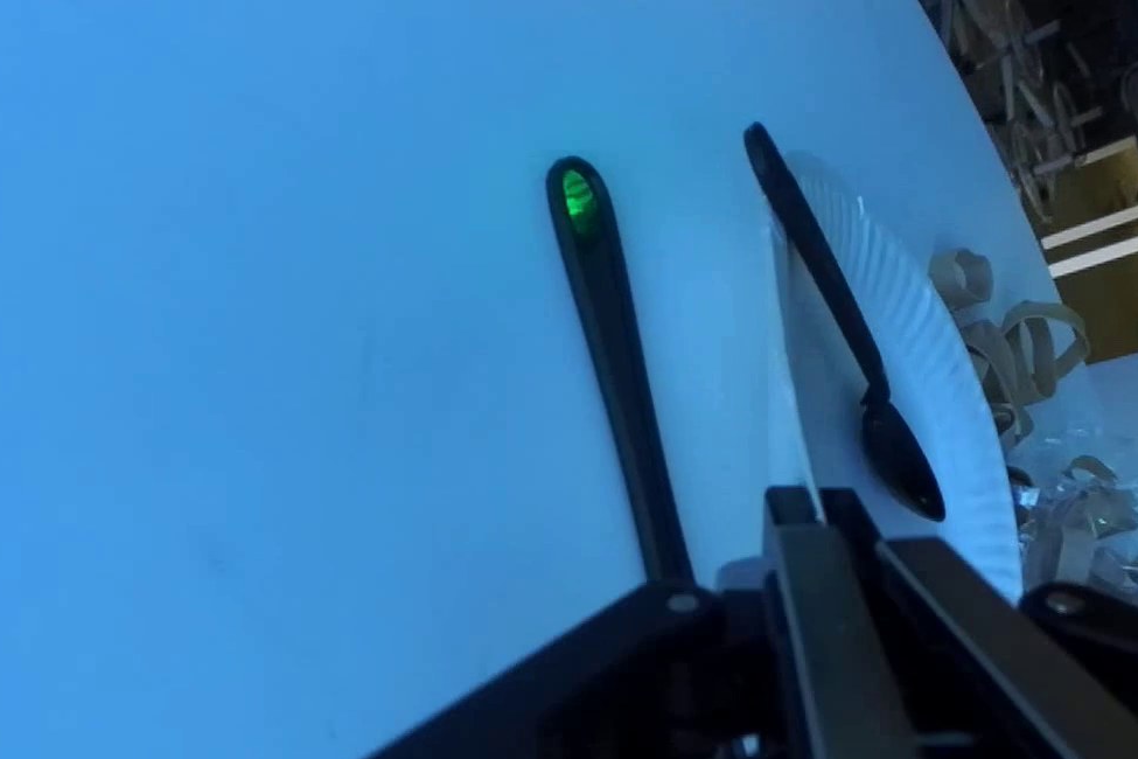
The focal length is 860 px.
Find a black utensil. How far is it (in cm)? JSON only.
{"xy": [892, 447], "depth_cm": 26.7}
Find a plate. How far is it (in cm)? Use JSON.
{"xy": [933, 383], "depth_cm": 26.8}
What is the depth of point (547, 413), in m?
0.182
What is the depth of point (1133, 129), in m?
3.742
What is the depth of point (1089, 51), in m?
4.200
